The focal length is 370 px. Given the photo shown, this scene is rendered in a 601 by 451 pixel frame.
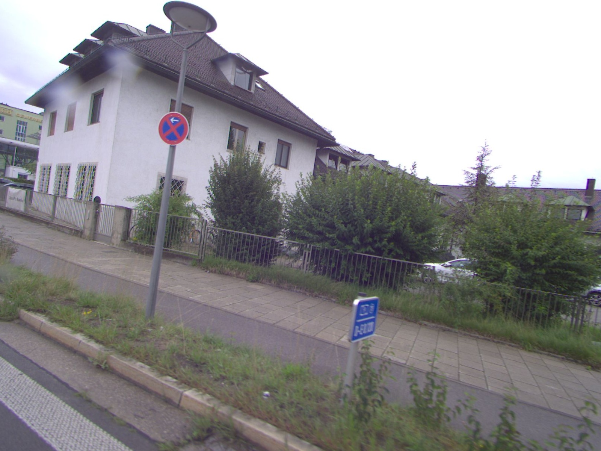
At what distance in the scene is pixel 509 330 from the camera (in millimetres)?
7317

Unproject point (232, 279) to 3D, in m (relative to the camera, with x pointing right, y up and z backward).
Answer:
(-1.66, -1.27, -9.02)

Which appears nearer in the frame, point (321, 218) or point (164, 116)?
point (164, 116)

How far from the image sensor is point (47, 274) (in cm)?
642

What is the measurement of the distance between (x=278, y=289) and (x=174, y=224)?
4227 millimetres

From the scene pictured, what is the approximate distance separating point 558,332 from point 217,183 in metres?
8.75

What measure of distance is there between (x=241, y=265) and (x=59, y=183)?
1493 cm

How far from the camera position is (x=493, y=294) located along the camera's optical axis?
7.88 meters

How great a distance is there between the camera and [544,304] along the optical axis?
27.4ft

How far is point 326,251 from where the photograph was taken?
9.33 m

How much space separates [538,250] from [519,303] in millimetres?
1242

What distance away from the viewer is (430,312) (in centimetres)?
784

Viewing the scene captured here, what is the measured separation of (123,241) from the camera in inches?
435

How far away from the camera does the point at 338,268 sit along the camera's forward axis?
30.6 feet

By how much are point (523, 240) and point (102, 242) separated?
1188 centimetres

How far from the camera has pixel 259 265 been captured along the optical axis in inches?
370

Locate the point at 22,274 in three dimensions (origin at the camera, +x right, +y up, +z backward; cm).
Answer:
(-450, -77, -599)

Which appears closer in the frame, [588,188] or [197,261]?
[197,261]

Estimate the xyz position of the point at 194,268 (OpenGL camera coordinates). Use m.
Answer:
(-2.72, -1.07, -9.50)

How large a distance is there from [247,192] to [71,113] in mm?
14599

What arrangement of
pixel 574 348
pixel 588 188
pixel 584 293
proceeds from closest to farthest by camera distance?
pixel 574 348 < pixel 584 293 < pixel 588 188

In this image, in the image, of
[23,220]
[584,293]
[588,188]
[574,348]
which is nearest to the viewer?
[574,348]

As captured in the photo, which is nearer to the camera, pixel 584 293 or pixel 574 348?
pixel 574 348
